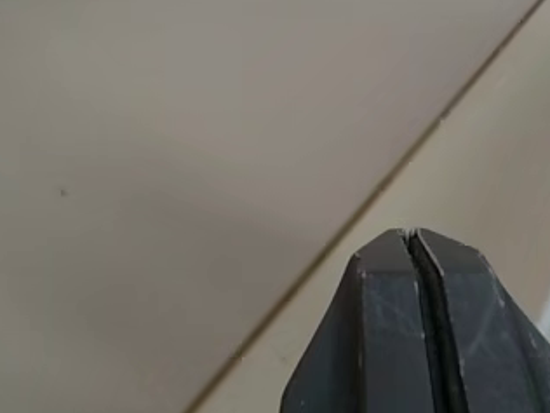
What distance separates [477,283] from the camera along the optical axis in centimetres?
7.5

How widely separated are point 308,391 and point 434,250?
0.085 feet

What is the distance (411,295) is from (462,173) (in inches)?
4.62

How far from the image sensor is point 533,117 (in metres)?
0.192

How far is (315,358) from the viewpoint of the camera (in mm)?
71

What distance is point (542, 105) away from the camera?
19.4 cm

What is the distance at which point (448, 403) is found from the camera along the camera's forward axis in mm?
64

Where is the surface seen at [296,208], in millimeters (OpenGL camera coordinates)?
(6, 0, -184)

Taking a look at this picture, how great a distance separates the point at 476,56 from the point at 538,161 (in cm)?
4.1

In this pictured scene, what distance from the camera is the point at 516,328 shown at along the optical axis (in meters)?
0.069

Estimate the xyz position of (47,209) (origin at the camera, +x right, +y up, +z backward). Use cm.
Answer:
(-6.0, -0.1, -18.9)

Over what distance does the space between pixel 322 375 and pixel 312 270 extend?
105 mm

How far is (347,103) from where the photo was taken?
0.658 ft

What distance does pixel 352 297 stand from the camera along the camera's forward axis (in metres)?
0.077

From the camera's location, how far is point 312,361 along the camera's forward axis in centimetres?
7.1

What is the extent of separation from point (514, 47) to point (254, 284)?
0.109 metres

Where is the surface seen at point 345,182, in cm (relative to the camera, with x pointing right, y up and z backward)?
(1.9, 0.7, -18.7)
